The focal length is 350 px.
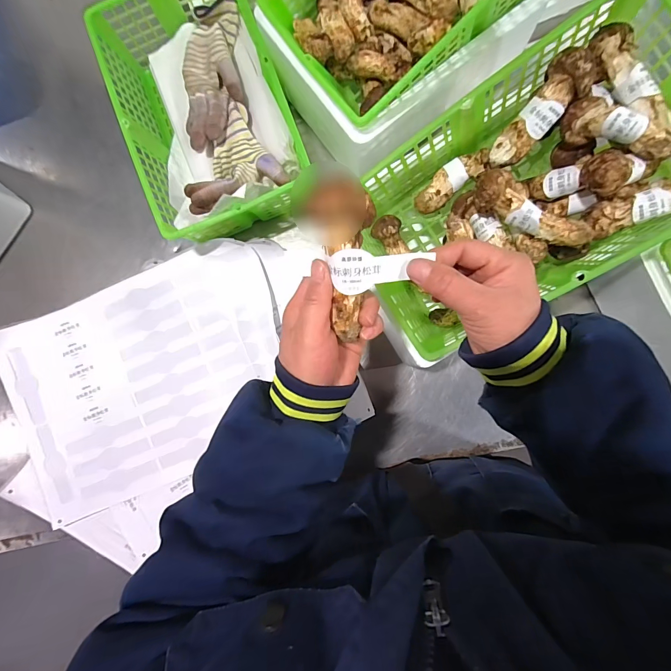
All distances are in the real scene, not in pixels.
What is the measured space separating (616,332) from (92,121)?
79.1cm

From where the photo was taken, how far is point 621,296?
46.0 cm

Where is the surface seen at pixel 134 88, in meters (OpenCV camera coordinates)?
(-0.307, -0.380, 0.541)

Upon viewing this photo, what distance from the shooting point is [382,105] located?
0.407 m

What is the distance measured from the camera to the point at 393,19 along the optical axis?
16.56 inches

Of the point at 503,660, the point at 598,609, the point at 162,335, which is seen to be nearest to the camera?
the point at 503,660

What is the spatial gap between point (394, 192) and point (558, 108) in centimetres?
18.4

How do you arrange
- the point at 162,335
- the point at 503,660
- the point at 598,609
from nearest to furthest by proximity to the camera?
the point at 503,660, the point at 598,609, the point at 162,335

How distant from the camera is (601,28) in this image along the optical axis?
13.13 inches

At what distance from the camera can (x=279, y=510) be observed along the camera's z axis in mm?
267

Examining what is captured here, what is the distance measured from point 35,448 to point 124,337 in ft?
0.761

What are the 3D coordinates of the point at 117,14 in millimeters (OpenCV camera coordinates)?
(-304, -452, 495)

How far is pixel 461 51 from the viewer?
1.359 feet

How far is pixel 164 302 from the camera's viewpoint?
56.3 centimetres

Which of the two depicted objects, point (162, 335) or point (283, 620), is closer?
point (283, 620)

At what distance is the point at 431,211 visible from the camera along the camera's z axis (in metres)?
0.443

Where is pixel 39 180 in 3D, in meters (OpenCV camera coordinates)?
(-0.498, -0.264, 0.601)

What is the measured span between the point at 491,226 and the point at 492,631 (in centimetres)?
36.5

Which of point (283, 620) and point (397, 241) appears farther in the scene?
point (397, 241)

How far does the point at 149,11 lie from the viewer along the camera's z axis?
1.660ft

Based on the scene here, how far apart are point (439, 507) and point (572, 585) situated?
175 mm

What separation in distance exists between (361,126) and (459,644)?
458 mm

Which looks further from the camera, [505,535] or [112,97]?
[112,97]
